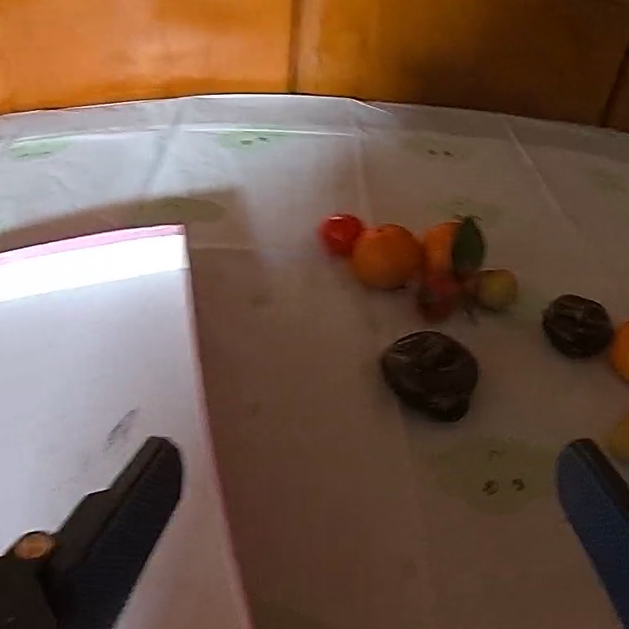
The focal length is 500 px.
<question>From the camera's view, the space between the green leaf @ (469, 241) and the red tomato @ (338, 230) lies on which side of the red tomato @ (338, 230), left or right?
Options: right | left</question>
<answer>right</answer>
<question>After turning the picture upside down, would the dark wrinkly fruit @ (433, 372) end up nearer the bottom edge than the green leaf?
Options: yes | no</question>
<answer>no</answer>
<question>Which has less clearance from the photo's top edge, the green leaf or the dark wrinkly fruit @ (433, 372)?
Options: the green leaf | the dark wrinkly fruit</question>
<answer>the green leaf</answer>
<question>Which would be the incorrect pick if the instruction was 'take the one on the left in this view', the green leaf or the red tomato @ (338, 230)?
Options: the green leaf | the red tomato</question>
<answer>the green leaf</answer>
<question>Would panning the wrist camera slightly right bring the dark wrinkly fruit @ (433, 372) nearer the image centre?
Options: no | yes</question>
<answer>yes</answer>
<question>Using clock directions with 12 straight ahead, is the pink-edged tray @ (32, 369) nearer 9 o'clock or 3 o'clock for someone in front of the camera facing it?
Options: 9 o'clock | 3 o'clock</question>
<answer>3 o'clock</answer>
